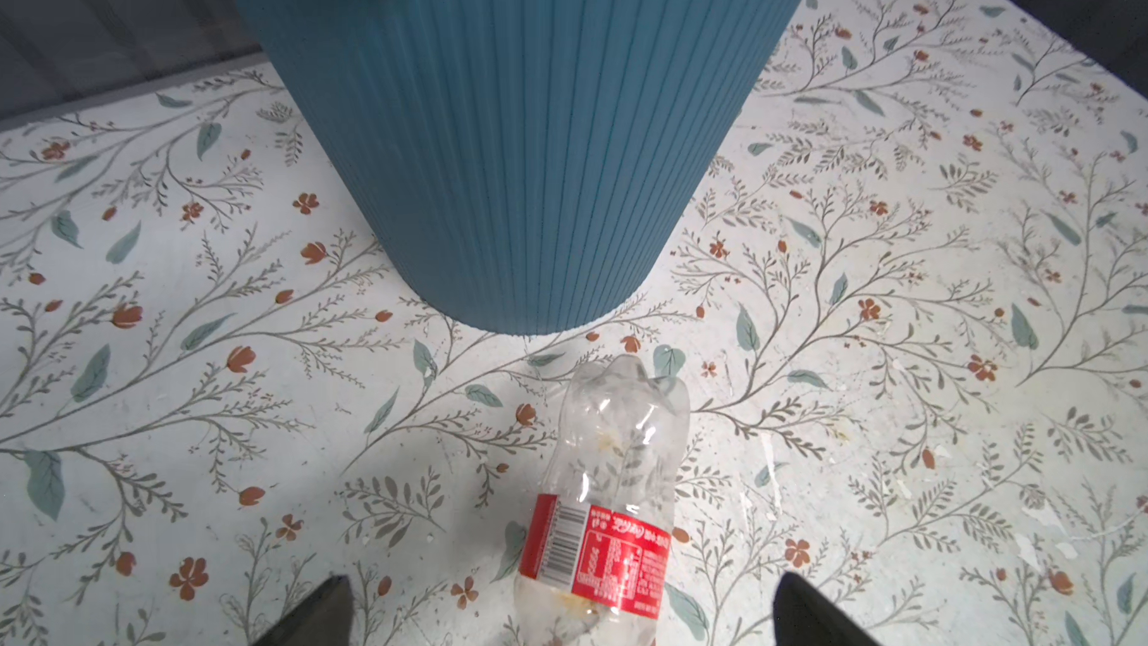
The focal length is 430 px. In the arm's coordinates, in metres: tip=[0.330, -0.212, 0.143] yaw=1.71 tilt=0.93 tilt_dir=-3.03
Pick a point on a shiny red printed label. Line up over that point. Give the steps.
Shiny red printed label: at (600, 554)
Going straight down, the gripper lands at: (547, 594)
Gap right in the picture ≈ 0.020 m
Gap up in the picture ≈ 0.013 m
Picture right, in the arm's axes = (cos(yaw), sin(yaw)) = (cos(1.71), sin(1.71)) = (-0.139, 0.990)
Picture up, in the arm's axes = (-sin(yaw), cos(yaw)) = (-0.990, -0.139)
Move = gap right · picture right + gap up · picture up = 0.020 · (-0.139, 0.990) + 0.013 · (-0.990, -0.139) = (-0.016, 0.018) m
New position = tip + move = (0.330, -0.212) + (-0.016, 0.018) = (0.314, -0.194) m
Length of the move = √((-0.016)² + 0.018²) = 0.024 m
Lined up before the move (within 0.02 m)? 0.024 ≥ 0.02, so no
